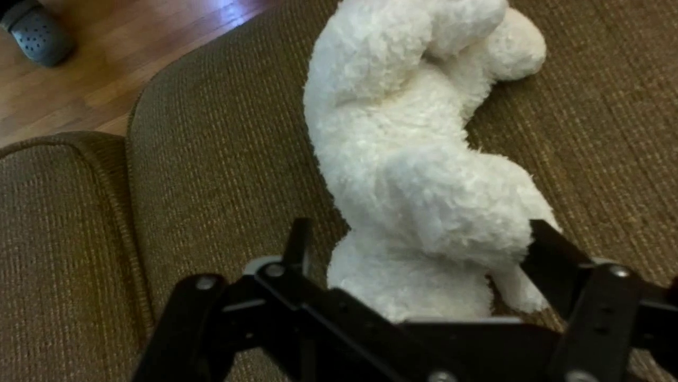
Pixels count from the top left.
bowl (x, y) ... bowl not visible
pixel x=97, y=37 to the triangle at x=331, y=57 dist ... not in view
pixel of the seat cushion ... x=212, y=159
